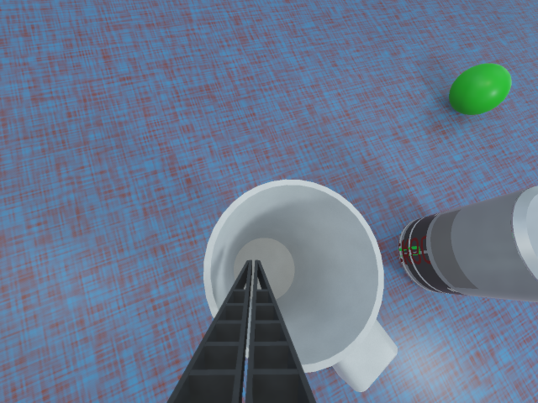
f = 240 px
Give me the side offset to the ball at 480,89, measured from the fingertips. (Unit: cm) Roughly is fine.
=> 25 to the right
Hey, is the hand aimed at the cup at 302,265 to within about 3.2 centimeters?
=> no
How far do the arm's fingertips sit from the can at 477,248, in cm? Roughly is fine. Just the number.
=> 15
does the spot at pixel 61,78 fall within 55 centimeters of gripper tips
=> yes
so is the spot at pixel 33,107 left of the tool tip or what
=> yes
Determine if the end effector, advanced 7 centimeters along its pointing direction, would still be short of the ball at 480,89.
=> yes
